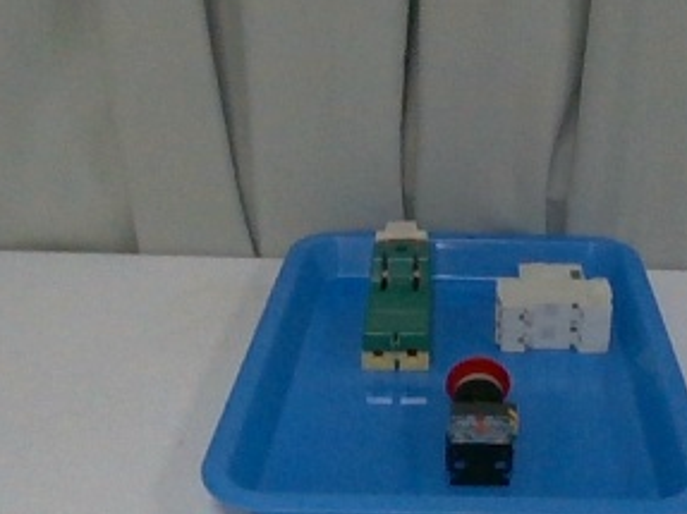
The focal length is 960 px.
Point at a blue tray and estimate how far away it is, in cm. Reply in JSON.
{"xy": [324, 441], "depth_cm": 55.3}
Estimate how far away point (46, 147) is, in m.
0.704
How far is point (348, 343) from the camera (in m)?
0.648
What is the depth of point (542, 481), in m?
0.527
